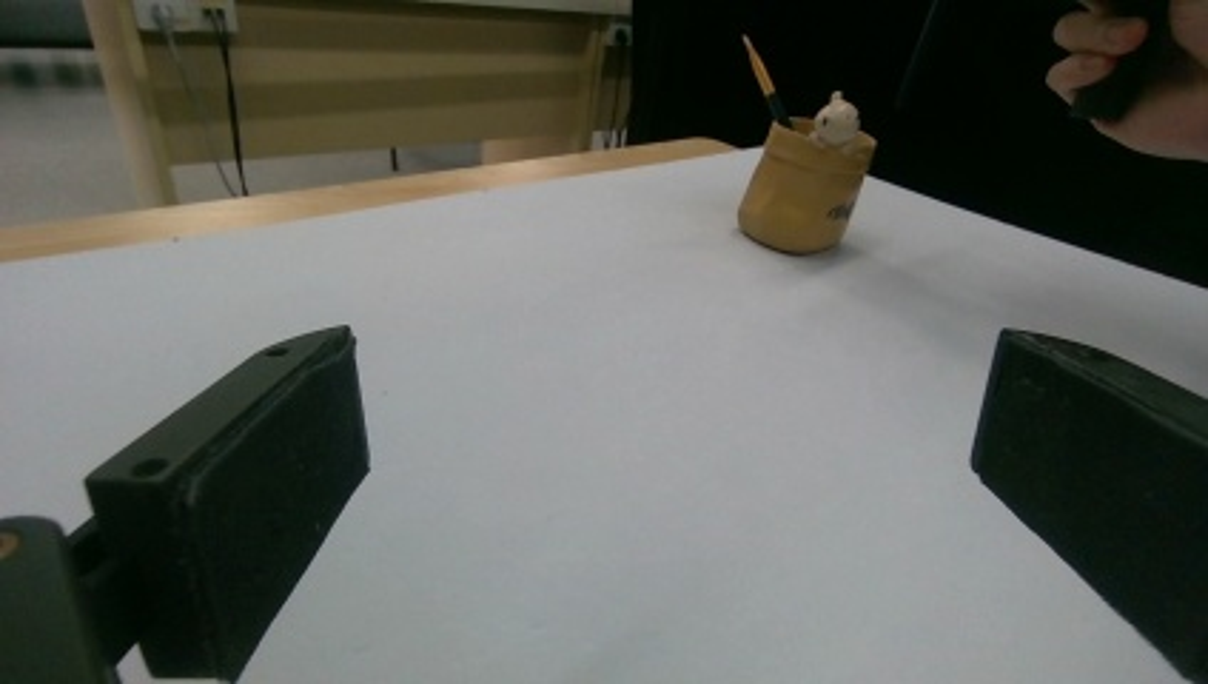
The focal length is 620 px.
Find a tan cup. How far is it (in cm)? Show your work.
Position in the image: (802, 192)
Edges: (780, 249), (822, 143)
Apparent size = √((822 − 780)² + (249 − 143)²) = 114 px
True size ≈ 7.3 cm
Distance = focal length × true size / apparent size = 620 × 7.3 / 114 = 39.7 cm
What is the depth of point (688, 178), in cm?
55.3
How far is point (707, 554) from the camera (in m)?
0.206
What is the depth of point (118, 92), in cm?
147.0
